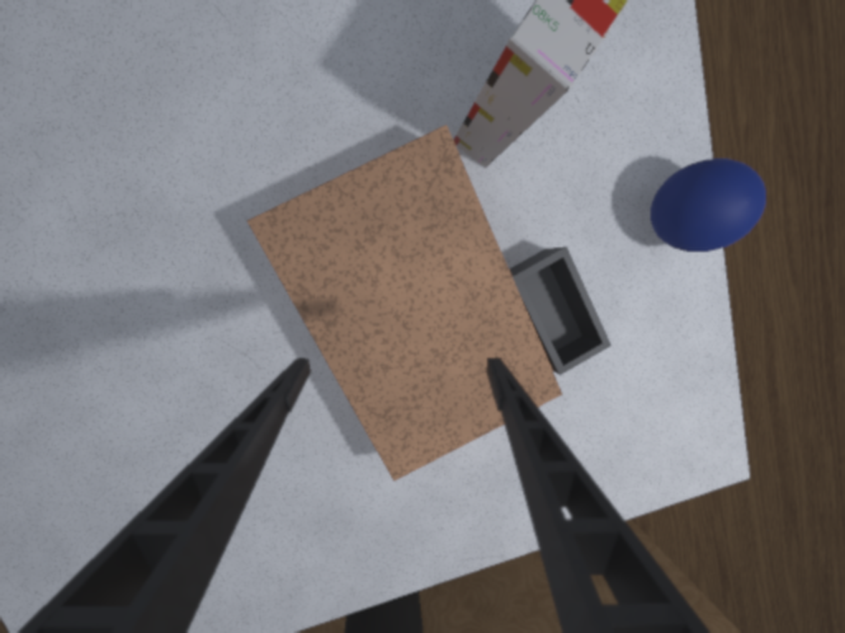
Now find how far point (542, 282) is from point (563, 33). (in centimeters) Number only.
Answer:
17
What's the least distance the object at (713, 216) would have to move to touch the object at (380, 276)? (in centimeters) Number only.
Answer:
12
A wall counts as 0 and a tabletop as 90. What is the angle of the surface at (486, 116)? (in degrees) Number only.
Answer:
0
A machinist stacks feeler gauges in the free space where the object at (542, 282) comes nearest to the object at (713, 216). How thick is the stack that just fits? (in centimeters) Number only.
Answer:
7
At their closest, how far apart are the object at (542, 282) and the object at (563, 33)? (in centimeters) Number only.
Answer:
8
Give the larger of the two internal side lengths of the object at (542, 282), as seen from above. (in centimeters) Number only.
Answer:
7
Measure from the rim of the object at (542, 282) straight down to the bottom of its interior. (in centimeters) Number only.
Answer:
3
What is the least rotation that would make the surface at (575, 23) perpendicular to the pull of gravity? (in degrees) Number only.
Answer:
0
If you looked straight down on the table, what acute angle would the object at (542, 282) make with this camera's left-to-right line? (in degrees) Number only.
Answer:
61
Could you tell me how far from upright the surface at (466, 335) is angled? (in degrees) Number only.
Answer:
90
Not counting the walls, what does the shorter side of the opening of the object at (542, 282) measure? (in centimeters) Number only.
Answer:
4
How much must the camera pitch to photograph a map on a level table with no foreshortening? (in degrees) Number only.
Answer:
11
